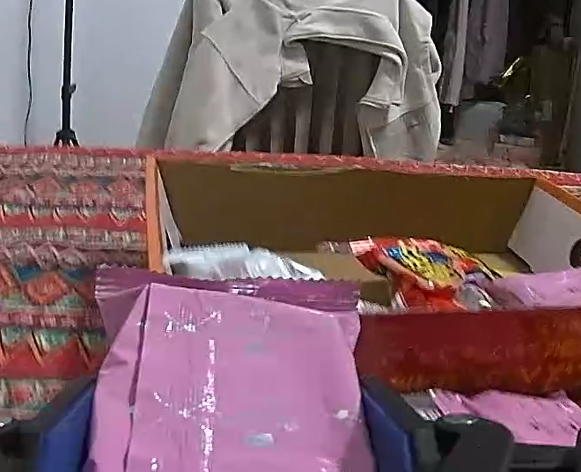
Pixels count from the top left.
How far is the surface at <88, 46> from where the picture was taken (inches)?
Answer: 70.1 inches
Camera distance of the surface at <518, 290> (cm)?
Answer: 36.4 centimetres
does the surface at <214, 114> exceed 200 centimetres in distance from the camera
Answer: no
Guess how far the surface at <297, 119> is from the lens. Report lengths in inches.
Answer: 52.3 inches
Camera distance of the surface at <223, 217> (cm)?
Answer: 49.1 centimetres
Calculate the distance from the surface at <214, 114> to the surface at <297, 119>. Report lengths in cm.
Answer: 18.9 centimetres
